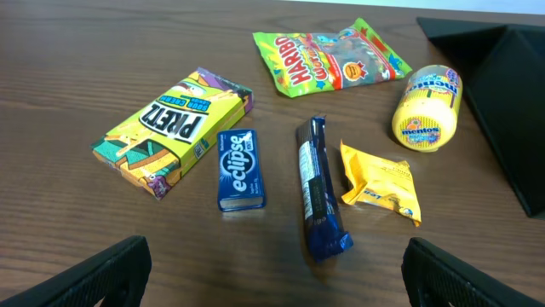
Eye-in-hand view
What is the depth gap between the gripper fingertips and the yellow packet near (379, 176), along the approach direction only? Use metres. 0.123
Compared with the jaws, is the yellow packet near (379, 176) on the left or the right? right
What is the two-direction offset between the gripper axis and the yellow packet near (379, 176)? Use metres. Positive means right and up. [0.086, -0.042]
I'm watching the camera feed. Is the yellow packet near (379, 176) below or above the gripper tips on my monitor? above
